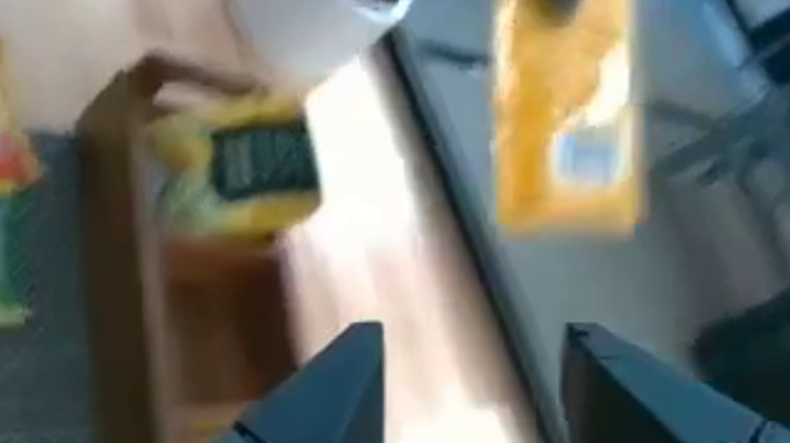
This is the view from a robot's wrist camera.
**Question:** What move do the gripper fingers need, in their own frame, to reach the yellow sachet at x=569, y=109? Answer in cm. Round it. Spell it out.
**Answer:** Right: two centimetres, up: two centimetres, forward: eight centimetres.

**Question:** What's the lateral misalignment of the wooden tray at x=190, y=323 relative to the jaws? Answer in cm. Round it. Spell it out.
**Answer:** Left: eleven centimetres.

**Question:** how far is the wooden tray at x=190, y=323 in front of gripper along the direction its pointing
Answer in cm. Round it. Spell it out.
**Answer:** Twenty-four centimetres.

